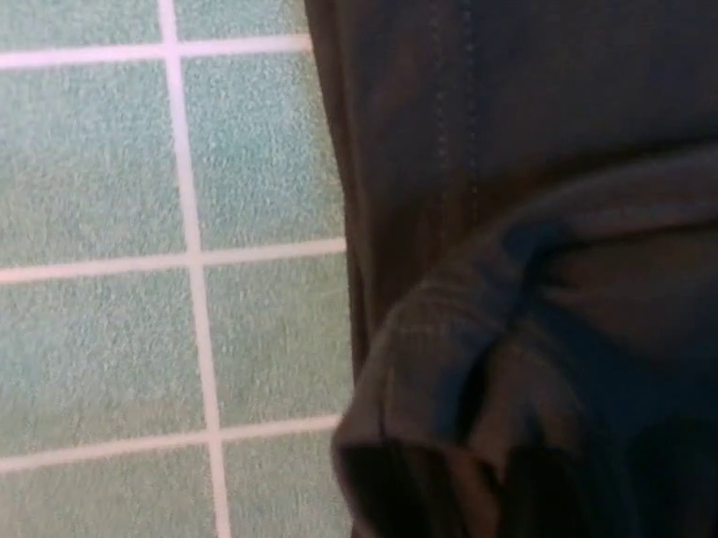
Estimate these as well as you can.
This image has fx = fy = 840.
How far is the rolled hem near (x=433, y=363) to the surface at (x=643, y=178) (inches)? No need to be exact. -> About 2 inches
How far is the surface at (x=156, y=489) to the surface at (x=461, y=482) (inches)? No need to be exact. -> About 3 inches
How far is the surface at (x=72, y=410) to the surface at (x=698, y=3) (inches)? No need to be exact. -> About 6 inches
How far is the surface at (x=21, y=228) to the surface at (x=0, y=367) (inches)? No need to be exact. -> About 1 inch
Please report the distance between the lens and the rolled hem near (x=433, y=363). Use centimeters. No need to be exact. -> About 14 centimeters
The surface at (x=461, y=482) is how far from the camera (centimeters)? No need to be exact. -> About 15 centimeters
